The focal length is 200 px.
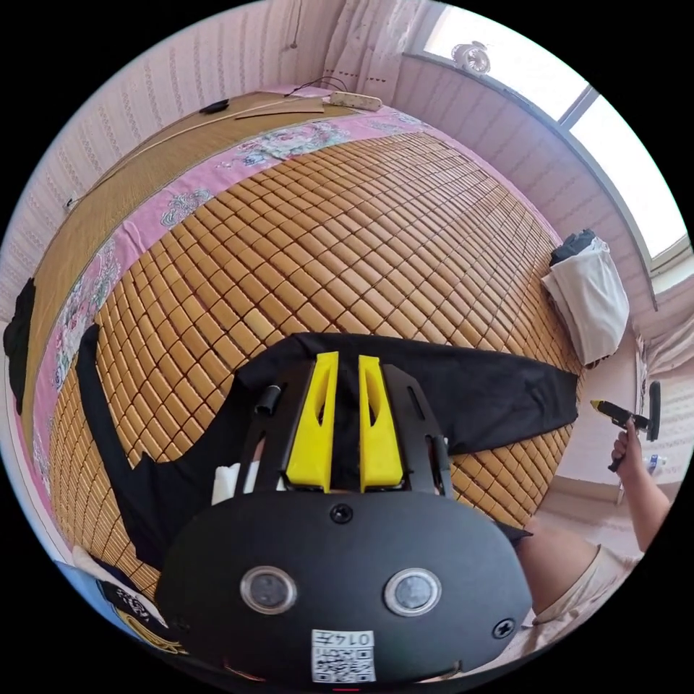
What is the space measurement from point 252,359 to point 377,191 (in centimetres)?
38.6

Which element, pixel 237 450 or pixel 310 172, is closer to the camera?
pixel 237 450

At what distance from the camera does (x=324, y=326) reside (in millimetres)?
261

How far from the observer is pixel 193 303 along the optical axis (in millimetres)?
238

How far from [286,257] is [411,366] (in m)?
0.23

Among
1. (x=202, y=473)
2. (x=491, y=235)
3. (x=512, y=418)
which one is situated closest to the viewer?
(x=202, y=473)

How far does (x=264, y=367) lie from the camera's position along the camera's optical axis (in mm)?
225

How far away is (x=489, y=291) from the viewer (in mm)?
327

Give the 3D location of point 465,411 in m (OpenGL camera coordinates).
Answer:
(0.167, -0.085, -0.261)

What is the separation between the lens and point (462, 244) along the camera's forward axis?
0.34 meters

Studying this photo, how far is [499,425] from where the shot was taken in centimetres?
26.3

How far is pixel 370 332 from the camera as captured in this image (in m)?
0.27

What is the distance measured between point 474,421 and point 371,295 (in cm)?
23.9

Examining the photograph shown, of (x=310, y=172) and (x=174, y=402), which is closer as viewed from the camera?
(x=174, y=402)

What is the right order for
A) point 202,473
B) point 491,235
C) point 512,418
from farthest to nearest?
1. point 491,235
2. point 512,418
3. point 202,473

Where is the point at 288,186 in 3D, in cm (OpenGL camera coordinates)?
(-11.9, 32.1, -30.7)

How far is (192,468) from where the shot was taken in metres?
0.20

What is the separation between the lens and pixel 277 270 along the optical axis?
0.27 m

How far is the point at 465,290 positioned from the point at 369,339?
205 millimetres

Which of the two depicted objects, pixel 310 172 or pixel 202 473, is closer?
pixel 202 473

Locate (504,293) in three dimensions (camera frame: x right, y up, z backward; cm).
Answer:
(31.3, 11.9, -33.4)

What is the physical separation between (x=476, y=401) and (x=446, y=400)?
0.06 metres

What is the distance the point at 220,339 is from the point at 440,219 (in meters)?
0.45
